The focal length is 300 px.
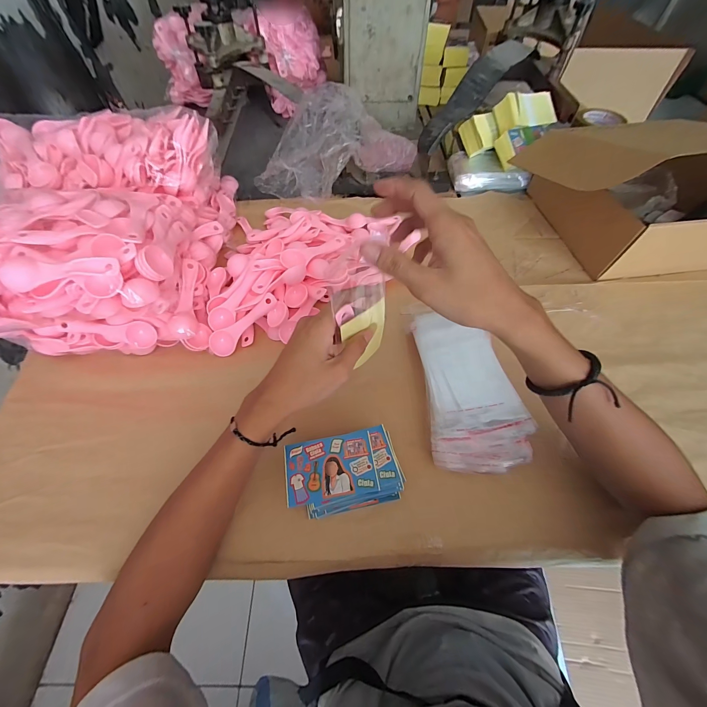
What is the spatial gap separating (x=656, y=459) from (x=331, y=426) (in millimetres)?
301

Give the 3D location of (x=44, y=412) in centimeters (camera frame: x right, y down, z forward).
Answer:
(-40.0, 7.6, 38.5)

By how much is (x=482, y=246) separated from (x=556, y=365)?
0.108 meters

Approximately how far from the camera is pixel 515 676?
1.396ft

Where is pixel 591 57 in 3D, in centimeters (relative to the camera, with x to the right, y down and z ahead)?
(89.3, -111.1, 111.5)

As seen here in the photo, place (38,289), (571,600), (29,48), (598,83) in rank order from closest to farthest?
(38,289)
(571,600)
(29,48)
(598,83)

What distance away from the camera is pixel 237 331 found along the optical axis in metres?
0.414

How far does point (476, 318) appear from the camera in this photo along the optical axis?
228 millimetres

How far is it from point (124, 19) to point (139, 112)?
1418 millimetres

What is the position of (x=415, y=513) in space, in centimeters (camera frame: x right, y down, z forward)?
(6.5, 16.9, 31.5)

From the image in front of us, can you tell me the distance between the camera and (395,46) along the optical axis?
618 mm

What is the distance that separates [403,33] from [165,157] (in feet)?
1.789

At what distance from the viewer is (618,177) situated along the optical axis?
1.274 ft

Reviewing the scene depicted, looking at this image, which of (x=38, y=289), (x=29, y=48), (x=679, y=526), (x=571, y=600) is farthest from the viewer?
(x=29, y=48)

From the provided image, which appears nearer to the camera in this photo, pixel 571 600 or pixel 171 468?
pixel 171 468

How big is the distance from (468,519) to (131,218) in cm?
51.0

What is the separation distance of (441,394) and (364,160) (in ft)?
1.377

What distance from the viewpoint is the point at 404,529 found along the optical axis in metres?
0.308

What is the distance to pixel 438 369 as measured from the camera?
373 millimetres

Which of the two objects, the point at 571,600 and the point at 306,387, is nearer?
the point at 306,387

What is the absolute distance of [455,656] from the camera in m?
0.444

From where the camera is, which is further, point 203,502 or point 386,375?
point 386,375

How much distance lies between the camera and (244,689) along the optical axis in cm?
89.4
